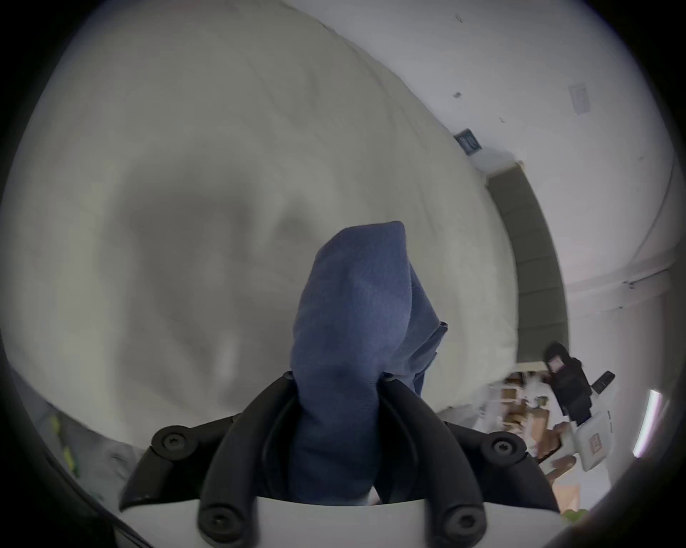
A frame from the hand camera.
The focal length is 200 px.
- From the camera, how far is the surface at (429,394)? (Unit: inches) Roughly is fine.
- 11 in.
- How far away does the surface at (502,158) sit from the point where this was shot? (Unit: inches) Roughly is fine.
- 36 in.
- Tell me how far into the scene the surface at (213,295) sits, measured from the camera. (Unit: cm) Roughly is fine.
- 13 cm.
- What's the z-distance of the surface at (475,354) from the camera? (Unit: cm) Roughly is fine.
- 41 cm.
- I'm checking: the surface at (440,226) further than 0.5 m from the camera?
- No.
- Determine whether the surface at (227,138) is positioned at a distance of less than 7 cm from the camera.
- No.
